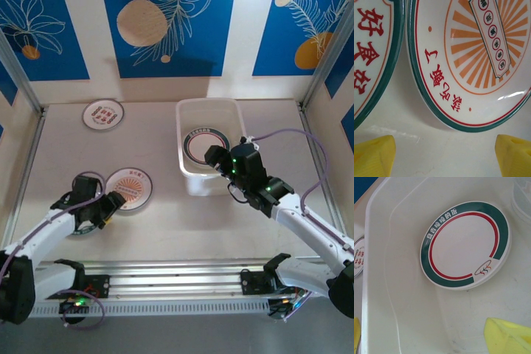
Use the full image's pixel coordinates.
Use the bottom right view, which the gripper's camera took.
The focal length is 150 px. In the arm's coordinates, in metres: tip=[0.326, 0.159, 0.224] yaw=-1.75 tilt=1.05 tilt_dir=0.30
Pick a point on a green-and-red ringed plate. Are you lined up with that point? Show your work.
Green-and-red ringed plate: pixel (465, 245)
Spot straight below the gripper: (503, 333)
Error right in the image ≈ -0.032 m
Error up in the image ≈ 0.159 m
Image right, in the arm's axes = (cos(yaw), sin(yaw)) = (cos(-1.75), sin(-1.75)) = (-0.178, -0.984)
Image up, in the arm's axes = (-sin(yaw), cos(yaw)) = (0.984, -0.178)
Move = error right × image right + error up × image up = -0.032 × (-0.178, -0.984) + 0.159 × (0.984, -0.178) = (0.162, 0.003) m
Target = tip + move = (0.326, 0.159) + (0.162, 0.003) = (0.488, 0.162) m
Distance to move = √(0.162² + 0.003²) = 0.162 m
Lined up (within 0.02 m)? 0.162 ≥ 0.02, so no
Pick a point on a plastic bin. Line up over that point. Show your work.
Plastic bin: pixel (366, 274)
Spot straight below the gripper: (503, 333)
Error right in the image ≈ -0.130 m
Error up in the image ≈ 0.076 m
Image right, in the arm's axes = (cos(yaw), sin(yaw)) = (cos(-1.75), sin(-1.75)) = (-0.178, -0.984)
Image up, in the arm's axes = (-sin(yaw), cos(yaw)) = (0.984, -0.178)
Move = error right × image right + error up × image up = -0.130 × (-0.178, -0.984) + 0.076 × (0.984, -0.178) = (0.098, 0.114) m
Target = tip + move = (0.326, 0.159) + (0.098, 0.114) = (0.424, 0.273) m
Distance to move = √(0.098² + 0.114²) = 0.150 m
Lined up already (within 0.02 m)? 0.150 ≥ 0.02, so no
